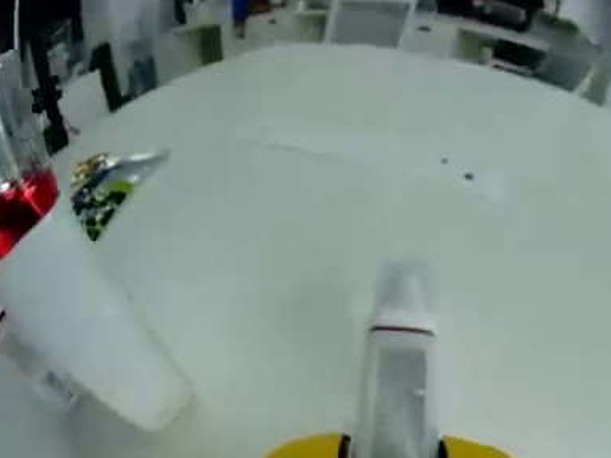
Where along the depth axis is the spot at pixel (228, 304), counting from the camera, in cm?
19.6 cm.
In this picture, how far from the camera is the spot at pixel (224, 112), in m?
0.458 m.
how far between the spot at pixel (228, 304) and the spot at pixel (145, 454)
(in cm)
10.0 cm.
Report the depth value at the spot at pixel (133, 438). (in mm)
138 mm.
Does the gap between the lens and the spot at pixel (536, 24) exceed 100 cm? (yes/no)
Yes.
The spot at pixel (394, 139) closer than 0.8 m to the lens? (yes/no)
Yes.
